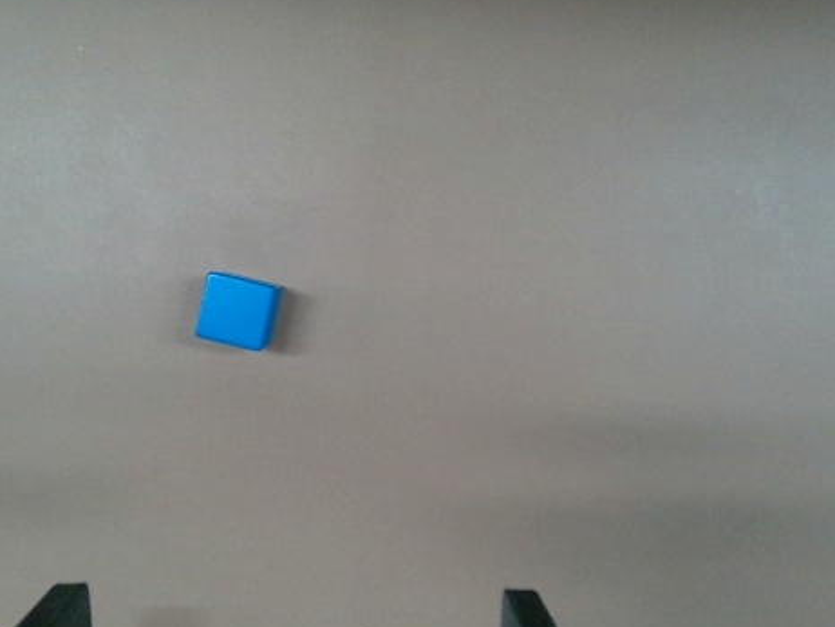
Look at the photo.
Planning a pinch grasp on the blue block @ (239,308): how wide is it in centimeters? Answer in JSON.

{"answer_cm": 5.4}

